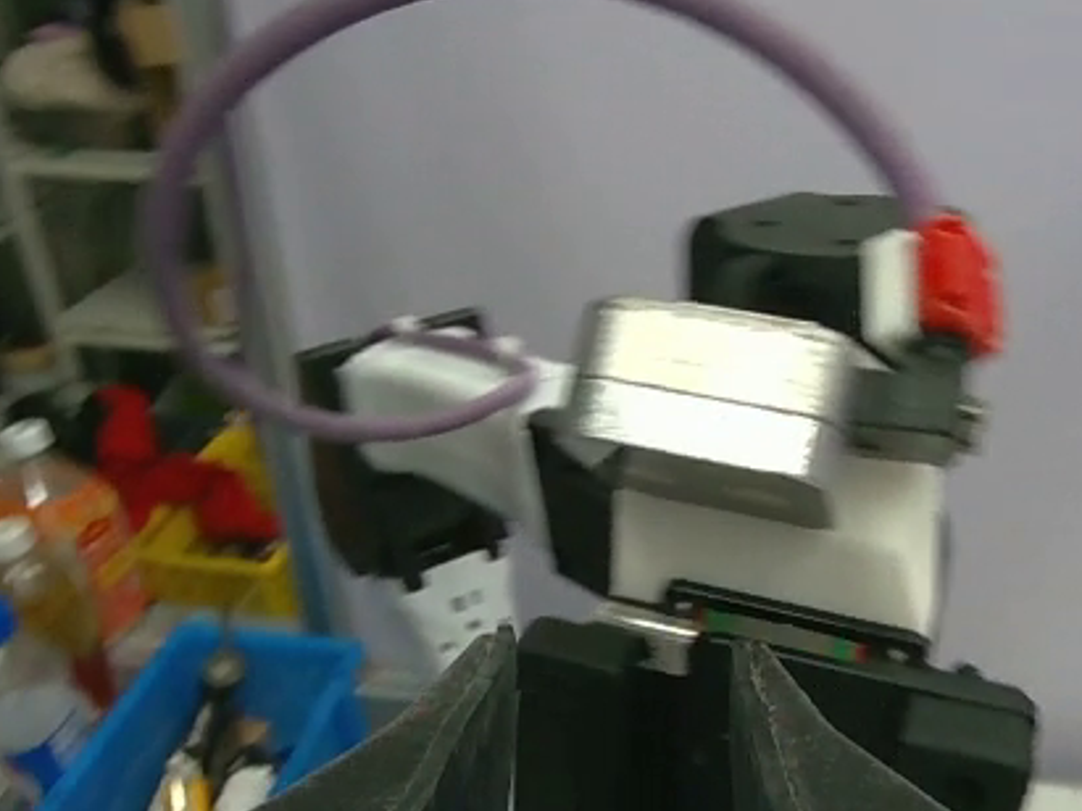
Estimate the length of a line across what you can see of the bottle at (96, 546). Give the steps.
True size ≈ 20.2 cm
Endpoints: (17, 424), (140, 614)
Apparent size = √((140 − 17)² + (614 − 424)²) = 226 px
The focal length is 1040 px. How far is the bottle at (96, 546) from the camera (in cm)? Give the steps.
Distance = focal length × true size / apparent size = 1040 × 20.2 / 226 = 93.0 cm
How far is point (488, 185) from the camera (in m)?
0.668
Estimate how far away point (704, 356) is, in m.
0.149
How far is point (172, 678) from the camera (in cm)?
77.8
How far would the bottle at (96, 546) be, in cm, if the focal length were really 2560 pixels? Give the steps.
Distance = focal length × true size / apparent size = 2560 × 20.2 / 226 = 228.8 cm
